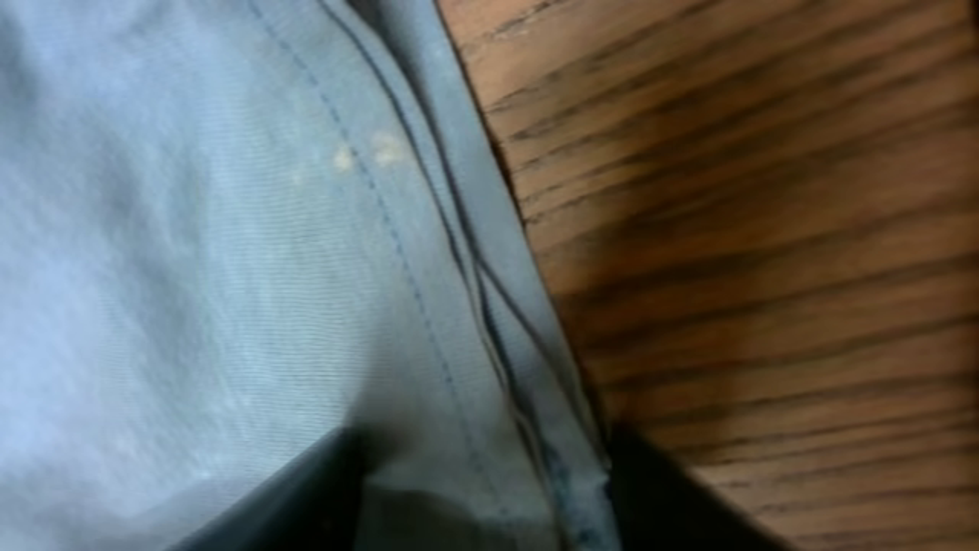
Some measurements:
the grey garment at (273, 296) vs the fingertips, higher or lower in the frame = higher
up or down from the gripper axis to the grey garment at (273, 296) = up
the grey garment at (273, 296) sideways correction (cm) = left by 4.1
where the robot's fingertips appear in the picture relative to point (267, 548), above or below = above
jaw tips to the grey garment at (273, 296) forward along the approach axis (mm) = 13
